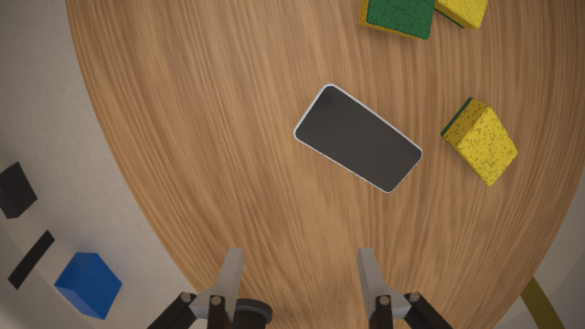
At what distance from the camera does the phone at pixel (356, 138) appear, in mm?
263
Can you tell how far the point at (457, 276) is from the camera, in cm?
41
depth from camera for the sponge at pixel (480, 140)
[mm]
226
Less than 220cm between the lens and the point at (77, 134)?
yes
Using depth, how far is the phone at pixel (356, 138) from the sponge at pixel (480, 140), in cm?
14
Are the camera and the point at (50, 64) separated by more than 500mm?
yes
